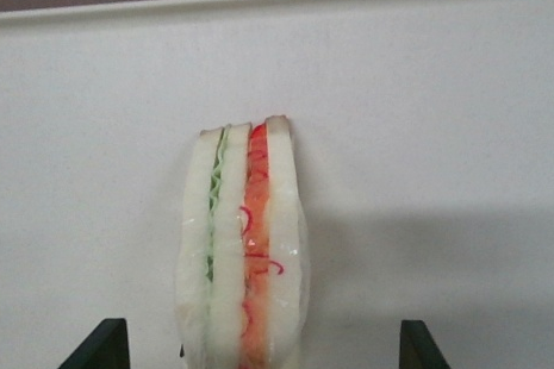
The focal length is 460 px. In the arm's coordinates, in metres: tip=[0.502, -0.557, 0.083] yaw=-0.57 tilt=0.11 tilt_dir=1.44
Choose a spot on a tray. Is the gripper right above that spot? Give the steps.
Tray: pixel (459, 107)
Spot straight below the gripper: (268, 326)
Offset right in the picture ≈ 0.089 m
Offset up in the picture ≈ 0.082 m
Picture right, in the arm's axes = (cos(yaw), sin(yaw)) = (cos(-0.57), sin(-0.57)) = (0.842, -0.540)
Picture up, in the arm's axes = (-sin(yaw), cos(yaw)) = (0.540, 0.842)
Move = offset right × picture right + offset up × picture up = 0.089 × (0.842, -0.540) + 0.082 × (0.540, 0.842) = (0.119, 0.021) m
New position = tip + move = (0.502, -0.557) + (0.119, 0.021) = (0.621, -0.536) m
Distance to move = √(0.119² + 0.021²) = 0.121 m
Lined up (within 0.02 m)? 0.121 ≥ 0.02, so no
